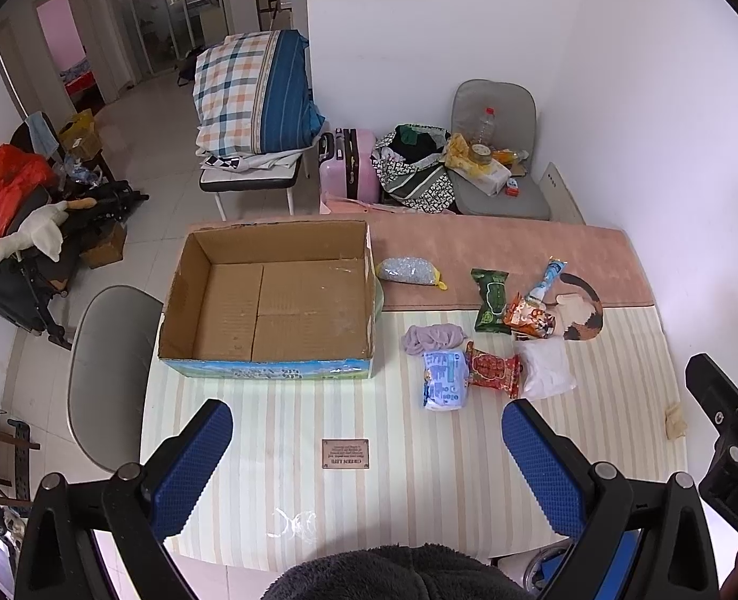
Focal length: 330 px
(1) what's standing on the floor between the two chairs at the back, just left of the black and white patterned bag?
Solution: a pink suitcase
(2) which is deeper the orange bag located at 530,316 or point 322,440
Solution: the orange bag located at 530,316
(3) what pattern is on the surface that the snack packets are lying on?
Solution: pale stripes, with a pinkish-brown strip at the back
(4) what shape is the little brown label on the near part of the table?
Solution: rectangular
